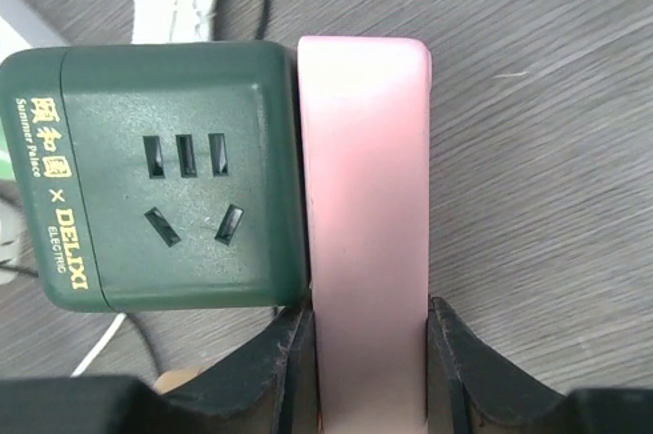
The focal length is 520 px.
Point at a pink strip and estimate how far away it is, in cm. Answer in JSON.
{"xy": [363, 87], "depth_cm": 10.4}
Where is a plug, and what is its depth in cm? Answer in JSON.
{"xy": [155, 153], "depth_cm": 9.9}
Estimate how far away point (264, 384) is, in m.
0.08
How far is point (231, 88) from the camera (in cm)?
9.6
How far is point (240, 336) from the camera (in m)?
0.27
